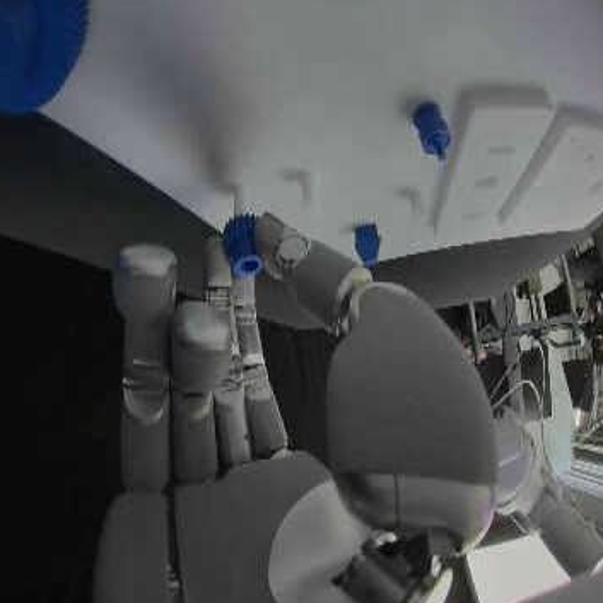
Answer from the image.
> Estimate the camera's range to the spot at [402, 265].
around 27.9 centimeters
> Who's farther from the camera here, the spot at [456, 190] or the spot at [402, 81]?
the spot at [456, 190]
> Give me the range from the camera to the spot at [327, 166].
around 12.1 centimeters
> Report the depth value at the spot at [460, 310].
around 123.0 centimeters
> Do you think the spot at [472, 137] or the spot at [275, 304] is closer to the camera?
the spot at [472, 137]
